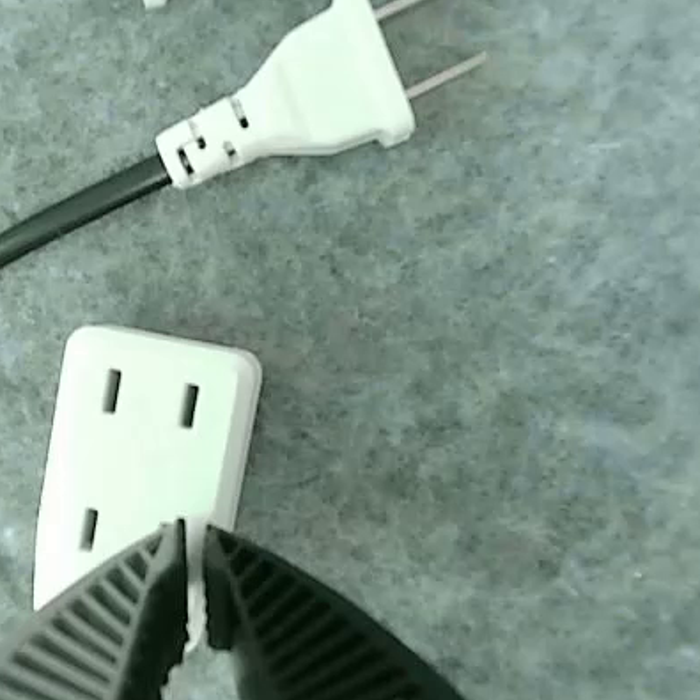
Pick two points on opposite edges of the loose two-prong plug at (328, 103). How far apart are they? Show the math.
True span ≈ 2.0 cm
Opposite edges: (279, 45), (362, 144)
Apparent span = √((362 - 279)² + (144 - 45)²) = 129 px
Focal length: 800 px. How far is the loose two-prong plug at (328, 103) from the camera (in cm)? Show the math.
Depth = focal length · true span / apparent span = 800 · 2.0 / 129 = 12.4 cm
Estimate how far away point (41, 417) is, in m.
0.14
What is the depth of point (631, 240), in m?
0.13
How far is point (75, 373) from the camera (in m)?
0.12
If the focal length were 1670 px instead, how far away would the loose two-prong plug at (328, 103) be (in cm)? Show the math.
Depth = focal length · true span / apparent span = 1670 · 2.0 / 129 = 25.9 cm
